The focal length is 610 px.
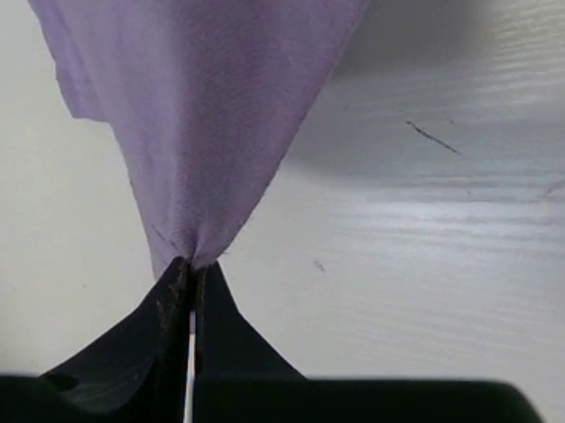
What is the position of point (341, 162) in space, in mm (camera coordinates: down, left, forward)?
(-17, -20, 210)

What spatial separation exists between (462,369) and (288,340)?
7.6cm

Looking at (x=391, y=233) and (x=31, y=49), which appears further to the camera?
(x=31, y=49)

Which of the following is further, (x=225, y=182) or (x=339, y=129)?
(x=339, y=129)

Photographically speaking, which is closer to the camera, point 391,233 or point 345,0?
point 345,0

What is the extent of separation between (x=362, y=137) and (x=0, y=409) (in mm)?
177

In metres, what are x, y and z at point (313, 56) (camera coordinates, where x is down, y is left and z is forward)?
(-0.041, -0.008, 0.160)

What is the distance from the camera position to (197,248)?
14.2 cm

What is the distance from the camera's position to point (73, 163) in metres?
0.303

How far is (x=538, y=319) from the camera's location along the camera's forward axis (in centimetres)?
19.5

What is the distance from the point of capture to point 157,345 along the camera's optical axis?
0.299 ft

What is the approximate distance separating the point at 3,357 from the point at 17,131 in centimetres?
24.7

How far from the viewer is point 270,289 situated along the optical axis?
10.19 inches

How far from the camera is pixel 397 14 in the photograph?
17.6cm

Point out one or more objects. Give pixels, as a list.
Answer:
- cloth [177, 13]

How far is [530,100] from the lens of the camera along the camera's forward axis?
16.7cm

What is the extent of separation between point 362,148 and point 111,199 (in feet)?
0.481

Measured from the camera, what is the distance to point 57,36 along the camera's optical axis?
25.6cm
